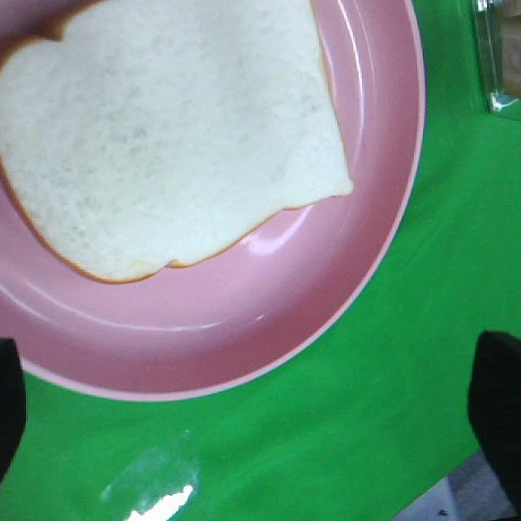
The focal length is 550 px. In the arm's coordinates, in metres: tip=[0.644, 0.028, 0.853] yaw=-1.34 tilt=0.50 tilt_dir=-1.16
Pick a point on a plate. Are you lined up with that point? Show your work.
Plate: pixel (187, 332)
Where the gripper would land: (117, 249)
Error right in the picture ≈ 0.032 m
Error up in the picture ≈ -0.046 m
Picture right, in the arm's axes = (cos(yaw), sin(yaw)) = (cos(-1.34), sin(-1.34)) = (0.229, -0.973)
Picture up, in the arm's axes = (-sin(yaw), cos(yaw)) = (0.973, 0.229)
Move = error right × picture right + error up × picture up = 0.032 × (0.229, -0.973) + (-0.046) × (0.973, 0.229) = (-0.037, -0.042) m
New position = tip + move = (0.644, 0.028) + (-0.037, -0.042) = (0.607, -0.014) m
Distance to move = √((-0.037)² + (-0.042)²) = 0.056 m
Lined up (within 0.02 m)? 0.056 ≥ 0.02, so no
